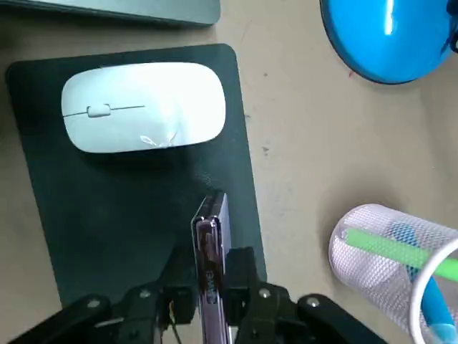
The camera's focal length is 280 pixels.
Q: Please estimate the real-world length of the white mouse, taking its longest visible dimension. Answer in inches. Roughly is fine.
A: 4
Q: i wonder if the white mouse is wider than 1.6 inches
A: Yes.
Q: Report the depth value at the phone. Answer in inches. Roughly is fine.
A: 5
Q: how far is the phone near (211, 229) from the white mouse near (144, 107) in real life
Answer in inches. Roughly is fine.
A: 4
